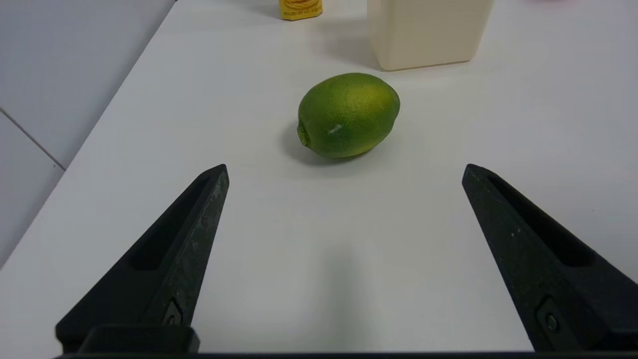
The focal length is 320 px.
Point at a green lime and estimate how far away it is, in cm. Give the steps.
Pixel: (349, 115)
Edges: (298, 115), (397, 115)
Span in the image = 397 - 298 = 99 px
Physical span ≈ 8.3 cm
Depth = focal length · physical span / span in the image = 320 · 8.3 / 99 = 26.8 cm
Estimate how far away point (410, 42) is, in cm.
33.7
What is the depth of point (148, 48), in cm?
45.3
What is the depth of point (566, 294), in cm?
7.1
